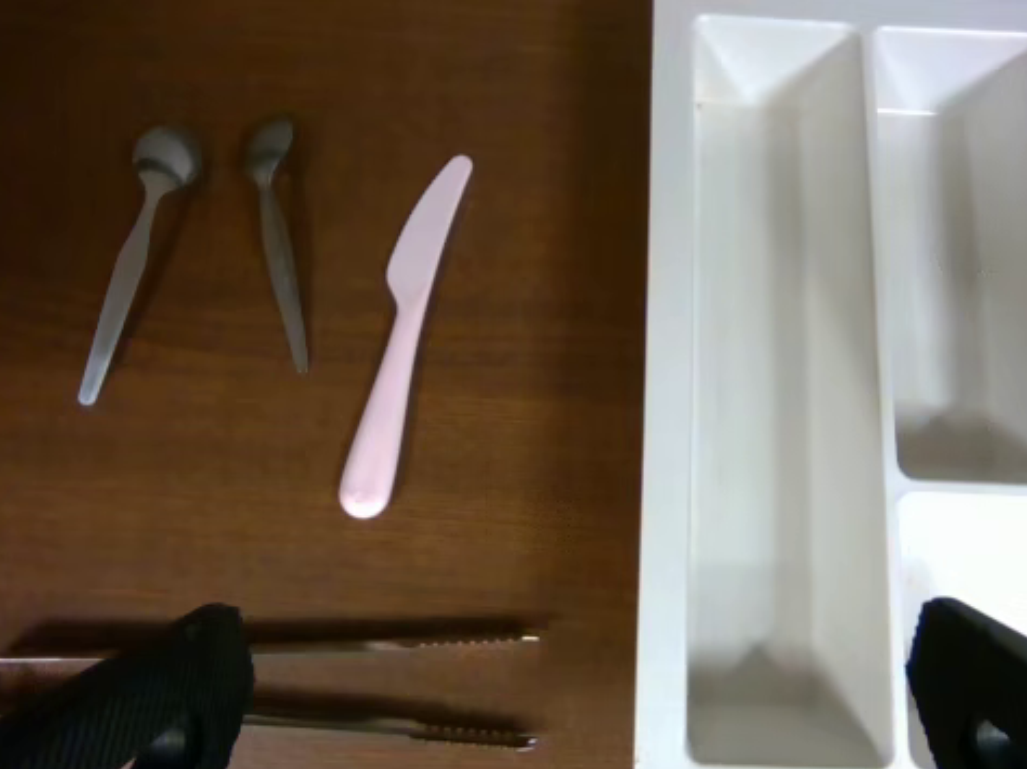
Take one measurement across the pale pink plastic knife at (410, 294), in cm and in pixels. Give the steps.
True size ~ 16.5 cm
Opposite edges: (355, 517), (442, 170)
Size in the image = sqrt((442 - 355)**2 + (517 - 170)**2) = 358 px
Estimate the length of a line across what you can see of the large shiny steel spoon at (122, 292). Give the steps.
True size ~ 13.4 cm
Opposite edges: (85, 404), (177, 129)
Size in the image = sqrt((177 - 85)**2 + (404 - 129)**2) = 290 px
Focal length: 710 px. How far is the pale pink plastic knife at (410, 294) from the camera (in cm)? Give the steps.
Distance from the camera = focal length * true size / size in the image = 710 * 16.5 / 358 = 32.7 cm
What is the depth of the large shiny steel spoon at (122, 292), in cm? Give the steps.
Distance from the camera = focal length * true size / size in the image = 710 * 13.4 / 290 = 32.8 cm
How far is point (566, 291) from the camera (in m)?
0.324
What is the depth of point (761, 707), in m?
0.284
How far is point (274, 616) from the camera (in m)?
0.290
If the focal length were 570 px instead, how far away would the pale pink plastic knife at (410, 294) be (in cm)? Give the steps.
Distance from the camera = focal length * true size / size in the image = 570 * 16.5 / 358 = 26.3 cm
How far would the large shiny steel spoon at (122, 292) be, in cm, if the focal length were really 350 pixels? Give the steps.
Distance from the camera = focal length * true size / size in the image = 350 * 13.4 / 290 = 16.2 cm
